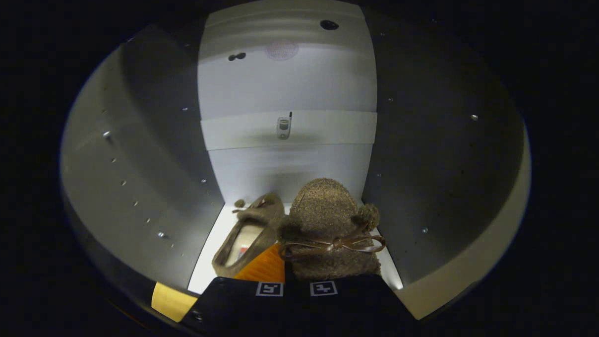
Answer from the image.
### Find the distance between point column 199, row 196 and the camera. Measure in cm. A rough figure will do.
~26 cm

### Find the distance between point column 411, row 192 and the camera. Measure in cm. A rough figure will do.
~18 cm

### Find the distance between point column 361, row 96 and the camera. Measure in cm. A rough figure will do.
~26 cm

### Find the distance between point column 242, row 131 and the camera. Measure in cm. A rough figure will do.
~29 cm

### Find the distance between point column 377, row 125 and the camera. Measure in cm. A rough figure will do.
~28 cm

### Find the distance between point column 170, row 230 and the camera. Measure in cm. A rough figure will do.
~16 cm

